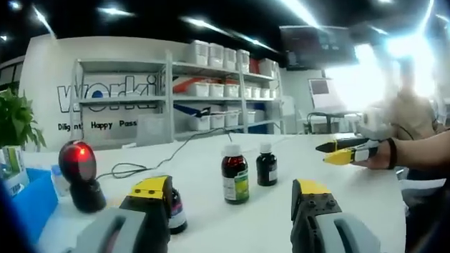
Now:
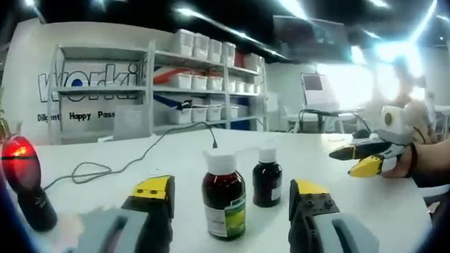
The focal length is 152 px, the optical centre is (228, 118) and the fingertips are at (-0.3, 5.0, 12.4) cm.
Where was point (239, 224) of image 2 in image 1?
[244, 190]
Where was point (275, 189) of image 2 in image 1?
[272, 172]
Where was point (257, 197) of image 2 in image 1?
[260, 179]
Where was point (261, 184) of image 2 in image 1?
[262, 169]
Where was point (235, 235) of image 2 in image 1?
[242, 199]
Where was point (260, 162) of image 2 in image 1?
[261, 153]
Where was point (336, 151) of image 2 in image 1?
[322, 145]
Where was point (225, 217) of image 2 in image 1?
[235, 184]
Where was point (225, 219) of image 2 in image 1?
[235, 185]
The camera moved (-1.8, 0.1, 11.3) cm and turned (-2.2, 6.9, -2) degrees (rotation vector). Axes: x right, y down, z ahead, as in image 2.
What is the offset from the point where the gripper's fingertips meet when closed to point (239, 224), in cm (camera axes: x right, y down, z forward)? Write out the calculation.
Same point in image 1: (244, 190)
Lens distortion: too large to triangulate
Depth ≈ 13.9 cm
Right of the camera ≈ 1.2 cm
Down from the camera ≈ 11.8 cm
From the fingertips = (right, down, depth) − fingertips = (1.2, 11.8, 13.9) − (-0.3, 5.0, 12.4) = (1.5, 6.8, 1.5) cm
Would closing now pinch that exact spot? no
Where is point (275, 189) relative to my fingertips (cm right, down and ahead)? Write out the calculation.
Same point in image 1: (272, 172)
Lens distortion: too large to triangulate
Depth ≈ 20.0 cm
Right of the camera ≈ 7.0 cm
Down from the camera ≈ 10.6 cm
From the fingertips = (right, down, depth) − fingertips = (7.0, 10.6, 20.0) − (-0.3, 5.0, 12.4) = (7.3, 5.6, 7.6) cm
Would closing now pinch that exact spot? no
